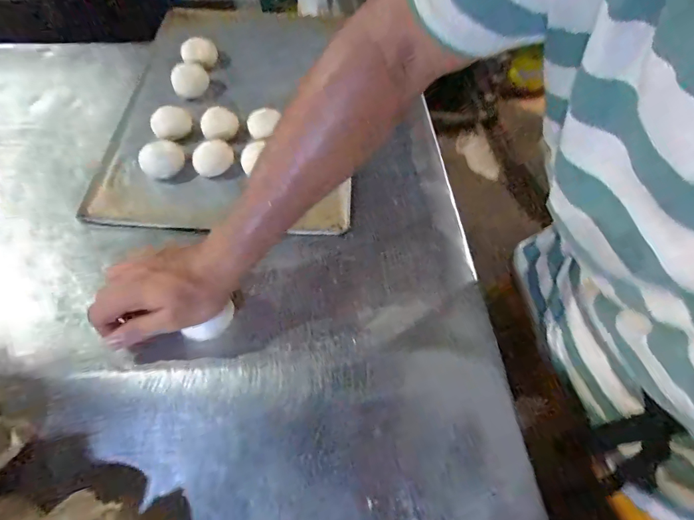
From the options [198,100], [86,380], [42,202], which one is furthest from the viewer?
[198,100]

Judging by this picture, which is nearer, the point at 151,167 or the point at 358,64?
the point at 358,64

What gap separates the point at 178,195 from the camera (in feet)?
1.652

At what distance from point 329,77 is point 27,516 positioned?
1.343ft

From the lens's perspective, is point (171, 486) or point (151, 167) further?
point (151, 167)

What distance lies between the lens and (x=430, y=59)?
301 mm

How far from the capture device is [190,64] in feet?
1.910

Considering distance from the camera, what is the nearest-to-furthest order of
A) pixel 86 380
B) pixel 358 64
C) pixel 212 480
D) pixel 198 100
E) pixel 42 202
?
pixel 358 64 → pixel 212 480 → pixel 86 380 → pixel 42 202 → pixel 198 100

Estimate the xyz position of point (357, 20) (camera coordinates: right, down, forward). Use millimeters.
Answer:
(8, -187, 308)

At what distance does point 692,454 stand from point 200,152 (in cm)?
60.5

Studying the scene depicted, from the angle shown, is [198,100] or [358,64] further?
[198,100]

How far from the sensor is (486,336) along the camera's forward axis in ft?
1.375

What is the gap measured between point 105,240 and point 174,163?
129mm

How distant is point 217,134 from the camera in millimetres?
534

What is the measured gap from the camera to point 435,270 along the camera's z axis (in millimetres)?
461

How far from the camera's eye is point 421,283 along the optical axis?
0.452 m

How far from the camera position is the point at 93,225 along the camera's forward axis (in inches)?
18.68

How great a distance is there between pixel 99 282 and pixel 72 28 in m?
1.022

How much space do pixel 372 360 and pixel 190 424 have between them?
17.5 centimetres

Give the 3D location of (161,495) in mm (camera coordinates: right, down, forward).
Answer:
(-153, 193, 341)

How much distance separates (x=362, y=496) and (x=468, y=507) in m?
0.088

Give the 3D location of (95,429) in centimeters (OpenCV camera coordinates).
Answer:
(-22.0, 14.8, 36.0)

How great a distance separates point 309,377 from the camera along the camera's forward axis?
394 millimetres
